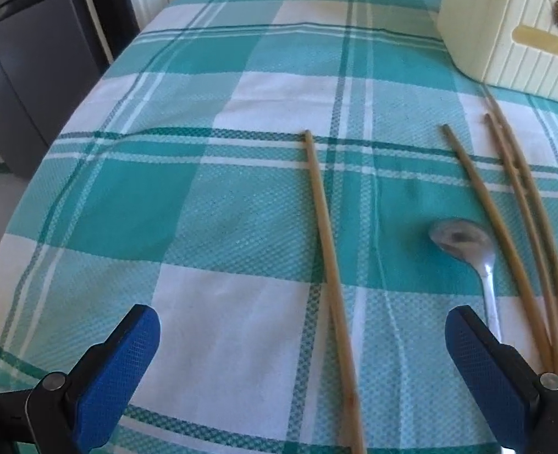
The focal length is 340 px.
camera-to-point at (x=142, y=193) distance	19.9cm.
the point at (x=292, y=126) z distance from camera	21.9cm.
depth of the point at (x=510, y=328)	13.8cm.
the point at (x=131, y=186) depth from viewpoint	20.3cm.
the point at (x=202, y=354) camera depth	14.7cm.
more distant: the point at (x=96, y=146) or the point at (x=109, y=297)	The point at (x=96, y=146).
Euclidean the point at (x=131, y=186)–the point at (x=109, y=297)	7.5cm.
